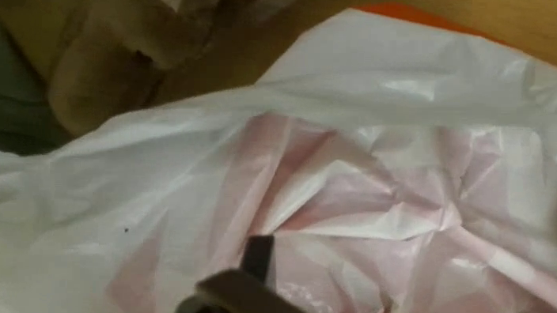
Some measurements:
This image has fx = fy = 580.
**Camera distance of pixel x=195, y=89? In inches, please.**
9.2 inches

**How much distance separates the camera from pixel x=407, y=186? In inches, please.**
8.9 inches

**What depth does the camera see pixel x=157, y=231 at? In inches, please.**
8.8 inches

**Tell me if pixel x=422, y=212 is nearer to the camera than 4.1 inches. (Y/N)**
N

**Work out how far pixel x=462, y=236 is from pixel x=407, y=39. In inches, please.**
3.3 inches

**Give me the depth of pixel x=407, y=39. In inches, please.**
8.1 inches

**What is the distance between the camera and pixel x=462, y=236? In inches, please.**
9.1 inches

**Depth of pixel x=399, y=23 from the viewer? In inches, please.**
8.1 inches

